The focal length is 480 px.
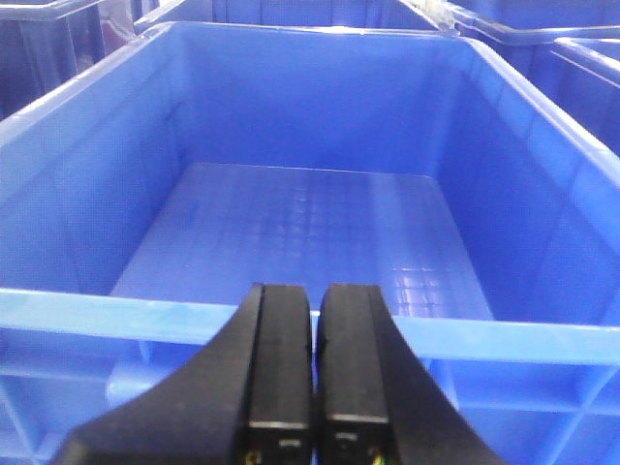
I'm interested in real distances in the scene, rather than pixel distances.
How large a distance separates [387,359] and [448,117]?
450mm

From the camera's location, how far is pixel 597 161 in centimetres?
25.1

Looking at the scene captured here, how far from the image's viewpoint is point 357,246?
43.7 centimetres

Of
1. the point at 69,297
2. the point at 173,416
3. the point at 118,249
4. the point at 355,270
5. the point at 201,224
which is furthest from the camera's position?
the point at 201,224

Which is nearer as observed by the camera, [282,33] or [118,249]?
[118,249]

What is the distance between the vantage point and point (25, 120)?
0.836 ft

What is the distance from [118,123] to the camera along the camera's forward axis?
14.22 inches

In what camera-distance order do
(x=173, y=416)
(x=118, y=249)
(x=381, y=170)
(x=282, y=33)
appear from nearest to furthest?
(x=173, y=416), (x=118, y=249), (x=282, y=33), (x=381, y=170)

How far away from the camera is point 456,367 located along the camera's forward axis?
14.8 cm

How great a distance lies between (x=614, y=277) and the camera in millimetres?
229

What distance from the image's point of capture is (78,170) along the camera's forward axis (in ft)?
1.001

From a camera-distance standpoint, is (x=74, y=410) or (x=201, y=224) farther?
(x=201, y=224)

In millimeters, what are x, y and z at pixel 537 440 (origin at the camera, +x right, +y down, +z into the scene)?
(84, 81, 170)

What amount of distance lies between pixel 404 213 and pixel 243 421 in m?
0.427

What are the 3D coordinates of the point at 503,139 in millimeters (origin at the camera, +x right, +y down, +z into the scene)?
(156, -55, 368)

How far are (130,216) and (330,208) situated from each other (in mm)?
195

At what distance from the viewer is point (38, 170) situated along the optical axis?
0.858 feet

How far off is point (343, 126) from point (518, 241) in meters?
0.253

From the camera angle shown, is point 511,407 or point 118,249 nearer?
point 511,407

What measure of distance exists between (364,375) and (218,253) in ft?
1.124

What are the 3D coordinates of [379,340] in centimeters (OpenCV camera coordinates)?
(1.7, 2.7, 9.9)

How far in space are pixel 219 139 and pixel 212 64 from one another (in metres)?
0.082

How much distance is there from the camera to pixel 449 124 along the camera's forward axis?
501mm
